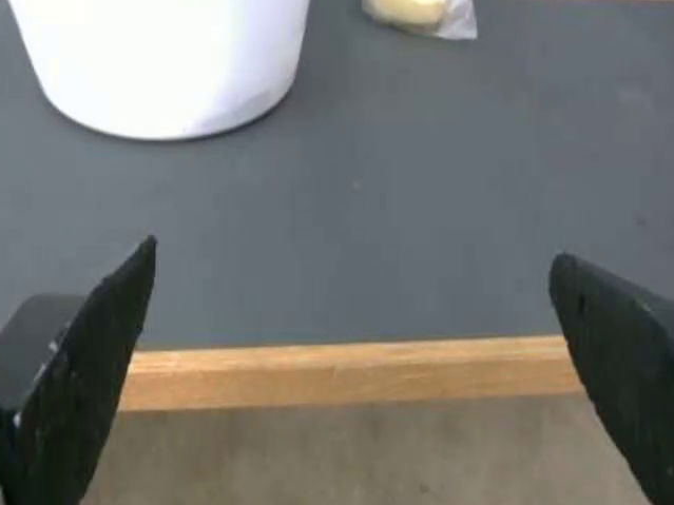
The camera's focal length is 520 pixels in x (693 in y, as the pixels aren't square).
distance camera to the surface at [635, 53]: 495 millimetres.
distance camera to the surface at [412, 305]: 259 millimetres.
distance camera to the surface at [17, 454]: 72 millimetres.
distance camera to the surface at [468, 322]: 257 millimetres.
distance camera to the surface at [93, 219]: 269 millimetres.
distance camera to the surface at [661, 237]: 317 millimetres.
